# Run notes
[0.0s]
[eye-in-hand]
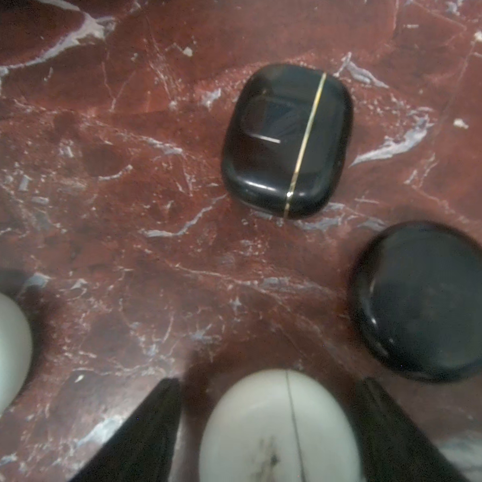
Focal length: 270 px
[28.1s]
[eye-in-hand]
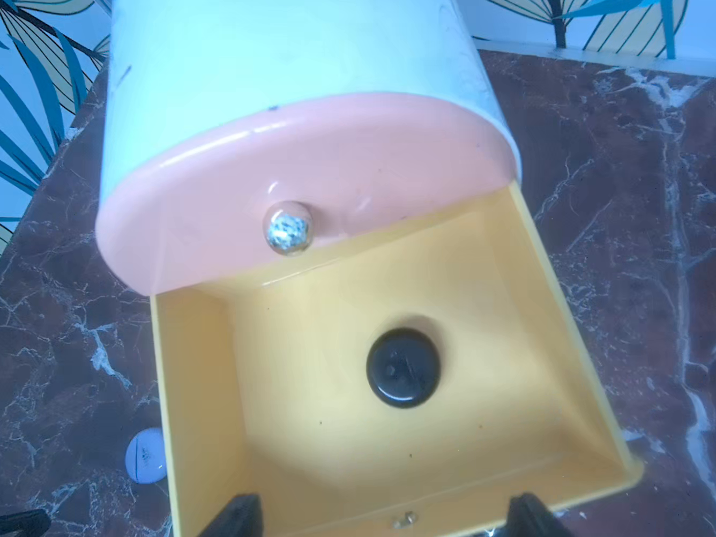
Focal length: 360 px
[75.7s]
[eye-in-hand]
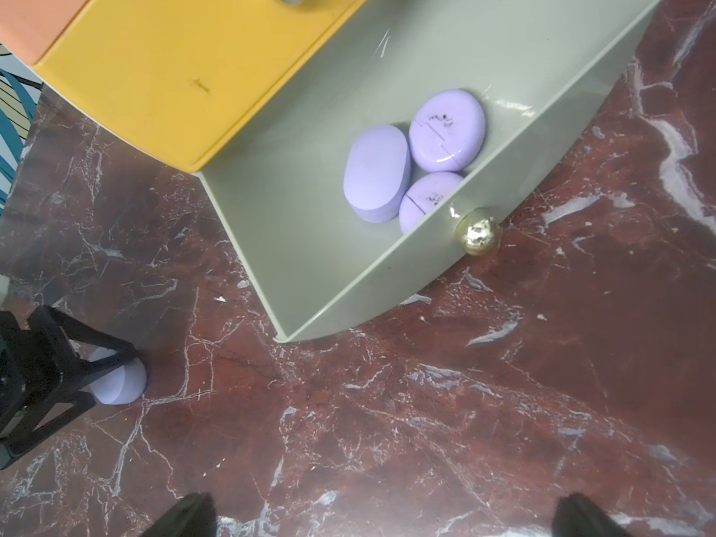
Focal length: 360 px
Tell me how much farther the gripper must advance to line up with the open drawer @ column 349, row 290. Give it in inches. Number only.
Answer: 3.7
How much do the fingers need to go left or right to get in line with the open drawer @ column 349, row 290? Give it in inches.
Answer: left by 0.6
